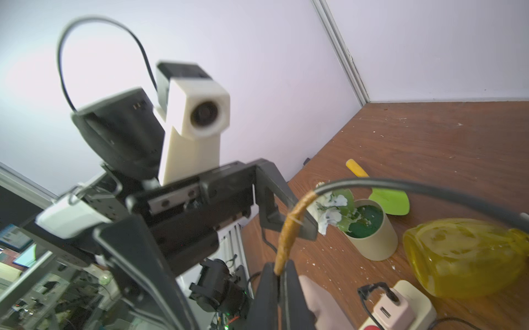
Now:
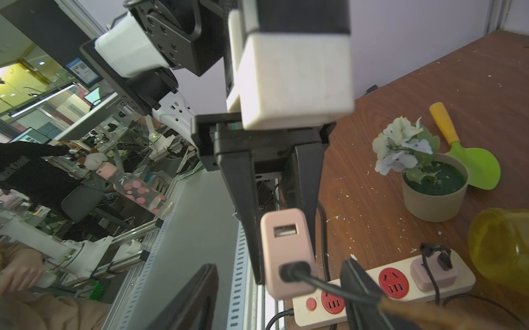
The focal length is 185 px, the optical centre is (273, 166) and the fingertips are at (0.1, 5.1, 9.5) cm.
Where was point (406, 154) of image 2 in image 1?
[332, 211]
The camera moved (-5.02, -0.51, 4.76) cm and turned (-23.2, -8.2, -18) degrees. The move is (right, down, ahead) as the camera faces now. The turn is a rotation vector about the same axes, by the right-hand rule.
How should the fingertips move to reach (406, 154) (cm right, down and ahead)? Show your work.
Match in image 1: (332, 211)
Lens distortion: small
Without the rotation = (332, 211) rotated by (23.2, 8.2, 18) degrees = (354, 157)
Parallax in x = 354 - 406 = -52 px
Pixels from centre = 354 - 273 = 81 px
Depth = (focal length × move right - pixels from centre × move ahead) / parallax = (185 × (-5.02) - 81 × 4.76) / (-52) = (-928.7 - 385.56) / (-52) = -1314.26 / (-52) = 25.3 cm
Right of the camera ≈ 18.1 cm
Down from the camera ≈ -1.5 cm
From the fingertips = (right, down, depth) - fingertips = (18.1, -1.5, 25.3) - (0.1, 5.1, 9.5) = (18.0, -6.6, 15.8) cm
Would the fingertips close on that exact spot? no
